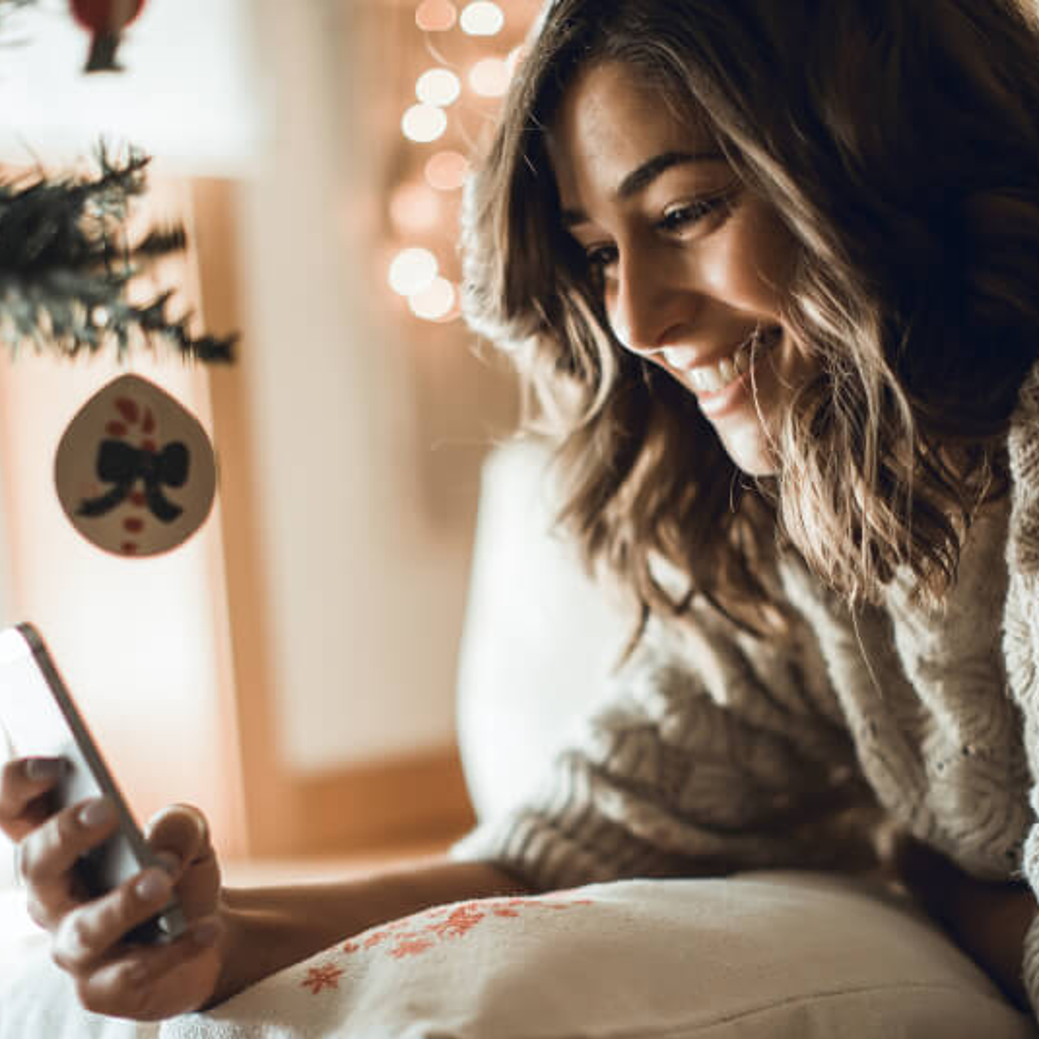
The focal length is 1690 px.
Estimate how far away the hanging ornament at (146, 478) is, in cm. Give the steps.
Opposite edges: (133, 373), (133, 559)
Real span ≈ 8.6 cm
Span in the image = 559 - 373 = 186 px
Distance from the camera = focal length × real span / span in the image = 1690 × 8.6 / 186 = 78.1 cm
